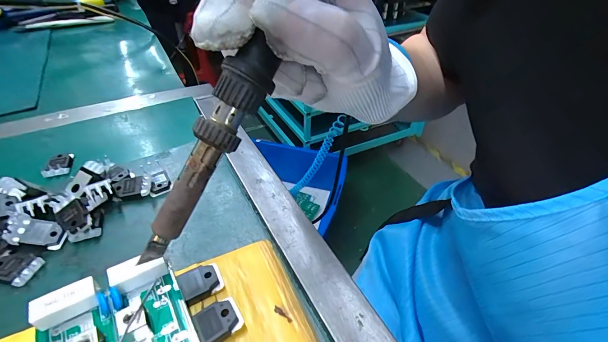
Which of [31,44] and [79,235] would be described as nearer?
[79,235]

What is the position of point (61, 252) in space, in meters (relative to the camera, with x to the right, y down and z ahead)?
(-0.141, 0.047, 0.183)

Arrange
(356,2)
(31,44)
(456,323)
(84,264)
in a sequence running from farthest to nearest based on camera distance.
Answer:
1. (31,44)
2. (456,323)
3. (84,264)
4. (356,2)

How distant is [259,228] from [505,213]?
0.442 feet

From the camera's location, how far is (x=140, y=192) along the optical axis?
0.213 m

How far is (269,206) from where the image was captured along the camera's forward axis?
205mm

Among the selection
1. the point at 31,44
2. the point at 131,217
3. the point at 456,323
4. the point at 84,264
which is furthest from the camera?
the point at 31,44

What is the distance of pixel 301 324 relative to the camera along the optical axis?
13.8 centimetres

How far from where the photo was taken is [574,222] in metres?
0.136

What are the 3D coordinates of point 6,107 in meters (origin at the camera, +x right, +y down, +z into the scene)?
(-0.282, -0.060, 0.299)

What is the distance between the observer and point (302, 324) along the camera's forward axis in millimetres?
138

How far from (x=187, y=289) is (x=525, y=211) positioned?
0.535ft

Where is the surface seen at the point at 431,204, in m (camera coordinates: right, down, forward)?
(0.140, 0.037, 0.348)

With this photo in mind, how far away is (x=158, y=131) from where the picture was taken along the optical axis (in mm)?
277

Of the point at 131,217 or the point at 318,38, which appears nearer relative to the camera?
the point at 318,38

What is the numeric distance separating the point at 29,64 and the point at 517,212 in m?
0.531

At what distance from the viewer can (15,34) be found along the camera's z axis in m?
0.463

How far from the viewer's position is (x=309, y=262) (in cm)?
17.3

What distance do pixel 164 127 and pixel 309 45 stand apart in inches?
8.04

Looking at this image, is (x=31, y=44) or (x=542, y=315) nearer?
(x=542, y=315)

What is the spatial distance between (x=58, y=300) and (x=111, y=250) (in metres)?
0.062

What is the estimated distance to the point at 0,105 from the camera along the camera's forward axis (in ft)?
0.992
